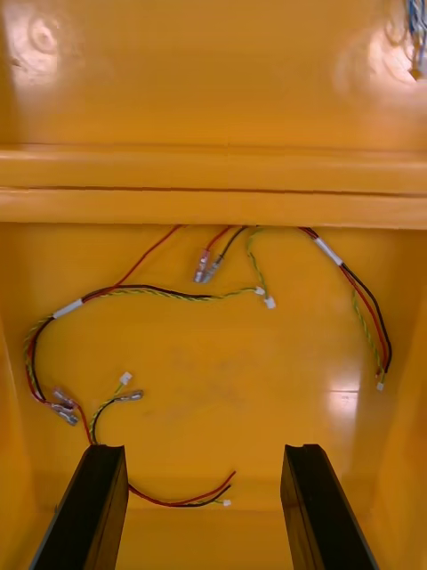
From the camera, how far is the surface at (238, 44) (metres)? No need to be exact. 0.19 metres
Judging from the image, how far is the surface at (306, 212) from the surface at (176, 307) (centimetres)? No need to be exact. 12 centimetres
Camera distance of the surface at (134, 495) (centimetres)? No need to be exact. 31 centimetres
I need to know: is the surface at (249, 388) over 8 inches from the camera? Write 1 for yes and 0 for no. 1
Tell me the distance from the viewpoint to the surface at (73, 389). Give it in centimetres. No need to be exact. 27 centimetres
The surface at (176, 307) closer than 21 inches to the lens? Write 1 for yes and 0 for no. 1
